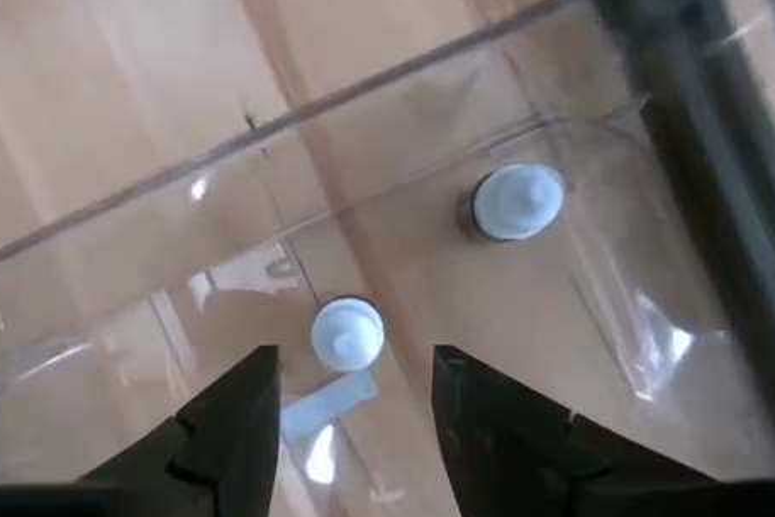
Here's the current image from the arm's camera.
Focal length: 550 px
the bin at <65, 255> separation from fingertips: 113 millimetres.
